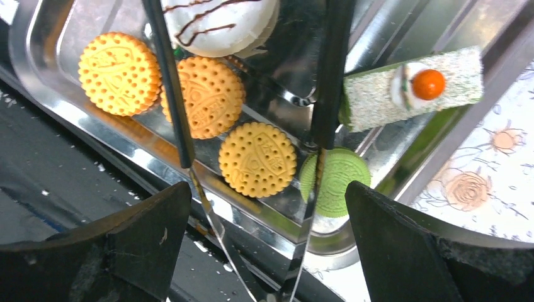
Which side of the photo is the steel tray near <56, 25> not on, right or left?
right

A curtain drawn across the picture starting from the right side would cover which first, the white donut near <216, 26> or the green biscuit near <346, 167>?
the green biscuit

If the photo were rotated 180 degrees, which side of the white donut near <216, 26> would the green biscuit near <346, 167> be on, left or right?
left

